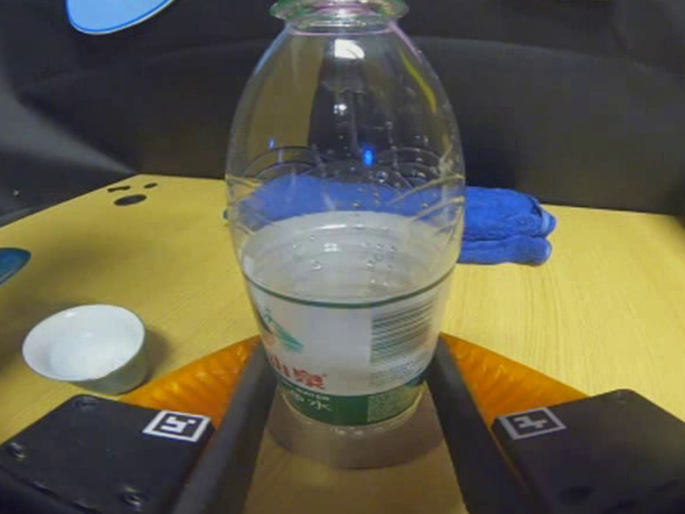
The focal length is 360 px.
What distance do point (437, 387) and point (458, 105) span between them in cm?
39.0

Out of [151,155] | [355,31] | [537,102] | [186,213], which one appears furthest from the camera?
[151,155]

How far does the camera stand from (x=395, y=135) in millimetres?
74

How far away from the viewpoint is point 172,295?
27.9 cm

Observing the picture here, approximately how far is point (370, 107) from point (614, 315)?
278mm

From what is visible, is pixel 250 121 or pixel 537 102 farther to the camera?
pixel 537 102

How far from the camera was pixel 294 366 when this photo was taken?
108 mm

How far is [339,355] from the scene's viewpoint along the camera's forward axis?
9.8cm

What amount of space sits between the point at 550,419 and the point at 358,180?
0.087 meters

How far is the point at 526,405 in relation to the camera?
0.278ft

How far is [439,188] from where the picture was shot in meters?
0.083

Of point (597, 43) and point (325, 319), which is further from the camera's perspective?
point (597, 43)

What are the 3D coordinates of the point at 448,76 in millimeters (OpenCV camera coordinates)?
(128, -243, 355)

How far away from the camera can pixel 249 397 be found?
10.1 centimetres

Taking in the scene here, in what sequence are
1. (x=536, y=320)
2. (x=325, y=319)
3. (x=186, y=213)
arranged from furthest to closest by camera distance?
(x=186, y=213)
(x=536, y=320)
(x=325, y=319)

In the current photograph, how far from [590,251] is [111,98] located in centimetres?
75.6

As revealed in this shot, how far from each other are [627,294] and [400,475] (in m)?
0.264

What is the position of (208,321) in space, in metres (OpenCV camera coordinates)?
(-0.100, 0.057, 0.248)

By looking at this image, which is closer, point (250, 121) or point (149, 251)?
point (250, 121)

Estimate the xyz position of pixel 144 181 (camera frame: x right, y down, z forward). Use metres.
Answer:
(-0.393, -0.158, 0.599)

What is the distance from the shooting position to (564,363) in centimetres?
18.5

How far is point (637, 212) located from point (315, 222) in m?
0.576

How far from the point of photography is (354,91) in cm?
7.0
